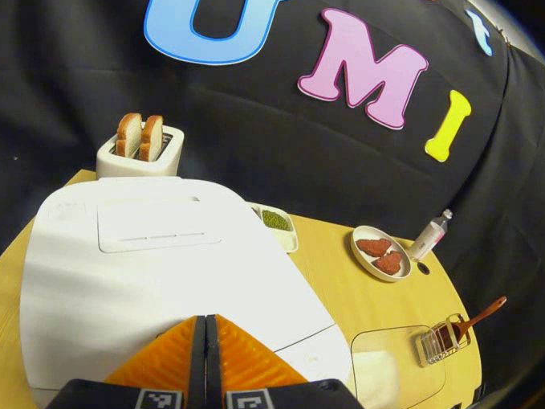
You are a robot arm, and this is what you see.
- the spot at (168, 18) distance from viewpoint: 39.4cm
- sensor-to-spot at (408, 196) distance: 87.3cm
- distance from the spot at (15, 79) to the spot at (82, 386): 74.7cm
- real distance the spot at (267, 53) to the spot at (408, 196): 72.2cm
